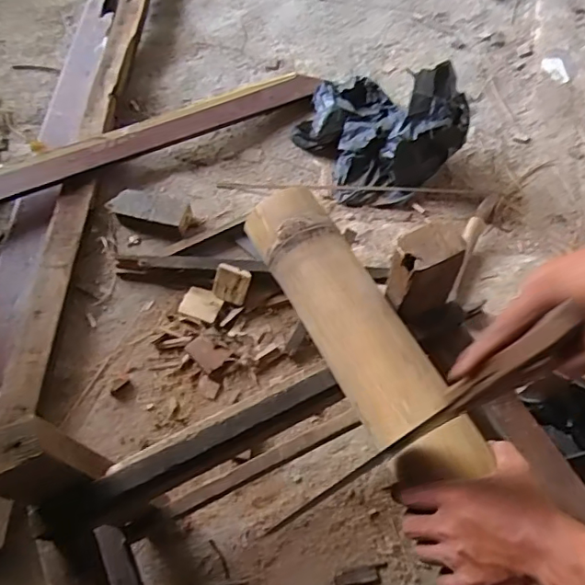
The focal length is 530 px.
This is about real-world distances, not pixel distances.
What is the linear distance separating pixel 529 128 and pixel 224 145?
2.233ft

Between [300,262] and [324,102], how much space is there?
67.8 cm

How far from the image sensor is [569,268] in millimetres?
327

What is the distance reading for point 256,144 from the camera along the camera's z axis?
3.814 feet

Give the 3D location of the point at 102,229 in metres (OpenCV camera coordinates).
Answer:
(-0.356, -0.119, 1.010)

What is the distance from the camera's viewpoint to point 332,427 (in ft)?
2.45

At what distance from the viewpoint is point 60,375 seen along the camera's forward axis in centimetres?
89.5

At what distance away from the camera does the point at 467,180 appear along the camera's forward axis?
3.608ft

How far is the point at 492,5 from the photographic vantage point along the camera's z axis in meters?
1.41

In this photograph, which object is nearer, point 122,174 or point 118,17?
point 122,174

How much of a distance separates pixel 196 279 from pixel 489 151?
69.6cm

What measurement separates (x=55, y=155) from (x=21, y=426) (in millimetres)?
745

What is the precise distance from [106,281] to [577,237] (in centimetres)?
90.0

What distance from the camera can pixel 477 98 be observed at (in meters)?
1.23

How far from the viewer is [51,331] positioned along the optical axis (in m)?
0.87

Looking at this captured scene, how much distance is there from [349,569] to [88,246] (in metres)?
0.70

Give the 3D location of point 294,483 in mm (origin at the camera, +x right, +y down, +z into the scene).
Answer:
(4, 287, 803)

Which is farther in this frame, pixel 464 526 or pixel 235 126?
pixel 235 126

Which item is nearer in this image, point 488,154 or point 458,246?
point 458,246

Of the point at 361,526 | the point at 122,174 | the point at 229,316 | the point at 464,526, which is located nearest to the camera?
the point at 464,526

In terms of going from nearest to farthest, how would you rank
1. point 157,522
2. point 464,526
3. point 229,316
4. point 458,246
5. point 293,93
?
point 464,526 < point 458,246 < point 157,522 < point 229,316 < point 293,93

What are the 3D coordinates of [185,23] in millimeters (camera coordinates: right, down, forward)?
(-273, -688, 1363)

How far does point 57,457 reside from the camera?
0.44 m
